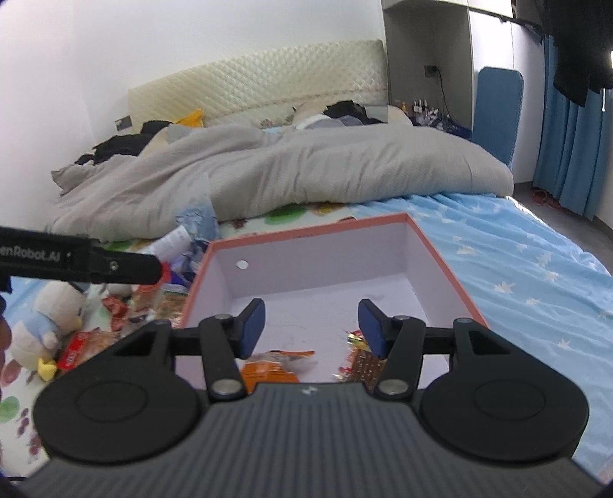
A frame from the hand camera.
How far away from the viewer does the blue sheet at pixel (517, 276) sit?
(a) 5.5 inches (b) 15.9 inches (c) 9.3 inches
-> (b) 15.9 inches
Distance of the orange packet at pixel (272, 368) from the lens?
(a) 19.5 inches (b) 6.8 inches (c) 32.9 inches (d) 11.5 inches
-> (d) 11.5 inches
What's the distance to point (333, 286) from the camera position?
(a) 3.5 inches (b) 6.1 inches (c) 10.6 inches (d) 18.5 inches
-> (d) 18.5 inches
How much distance separates the camera from point (101, 77)?
(a) 59.0 inches (b) 112.0 inches
-> (a) 59.0 inches
Now find how far the blue sheet at pixel (517, 276) is from the orange packet at pixel (272, 368).
(a) 11.2 inches (b) 17.0 inches (c) 25.7 inches
-> (b) 17.0 inches
What depth does the camera see point (141, 177) at?
(a) 19.2 inches (b) 27.8 inches
-> (b) 27.8 inches
